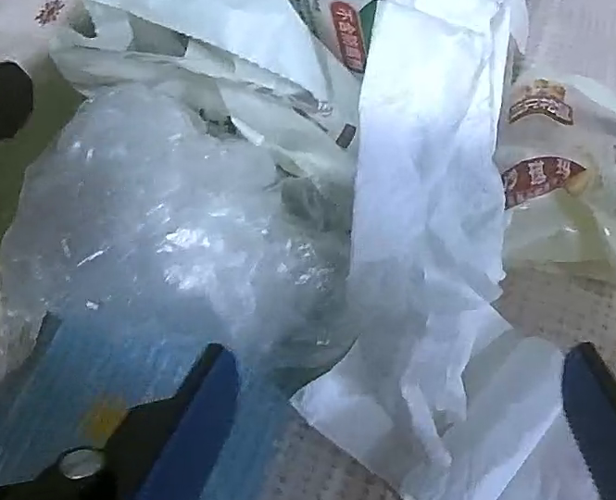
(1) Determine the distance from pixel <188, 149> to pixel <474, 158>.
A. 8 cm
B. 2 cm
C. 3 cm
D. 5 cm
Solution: A
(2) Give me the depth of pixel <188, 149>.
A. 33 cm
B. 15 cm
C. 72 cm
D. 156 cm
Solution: B
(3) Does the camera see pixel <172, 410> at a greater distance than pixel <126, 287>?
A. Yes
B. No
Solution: B
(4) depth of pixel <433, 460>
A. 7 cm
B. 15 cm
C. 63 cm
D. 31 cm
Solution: B
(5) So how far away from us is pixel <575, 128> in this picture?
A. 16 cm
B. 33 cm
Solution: A
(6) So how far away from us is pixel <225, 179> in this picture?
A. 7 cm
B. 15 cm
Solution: B
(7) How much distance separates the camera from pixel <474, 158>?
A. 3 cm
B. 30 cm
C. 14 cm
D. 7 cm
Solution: C
